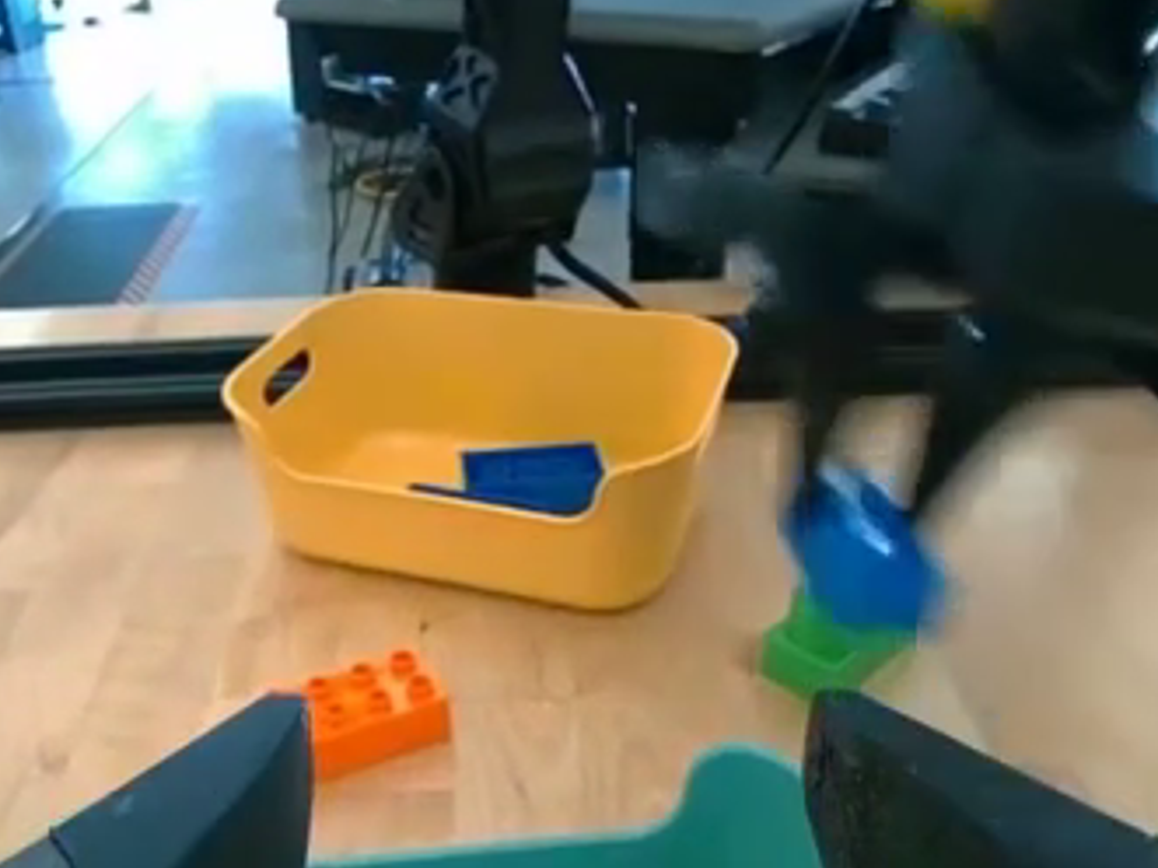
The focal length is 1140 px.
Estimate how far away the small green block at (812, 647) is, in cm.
40.7
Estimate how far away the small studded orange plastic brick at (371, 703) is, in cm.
40.7
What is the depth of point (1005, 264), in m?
0.275
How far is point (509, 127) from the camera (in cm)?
53.9
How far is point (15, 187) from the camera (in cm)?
399.0
